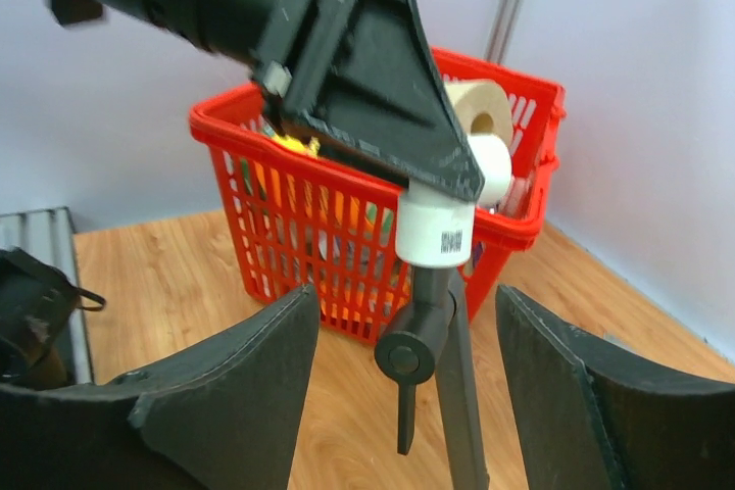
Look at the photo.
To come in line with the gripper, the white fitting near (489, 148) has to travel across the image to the left.
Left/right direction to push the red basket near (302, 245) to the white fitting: right.
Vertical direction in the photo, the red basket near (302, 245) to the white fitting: up.
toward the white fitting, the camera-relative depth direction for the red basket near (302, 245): closer
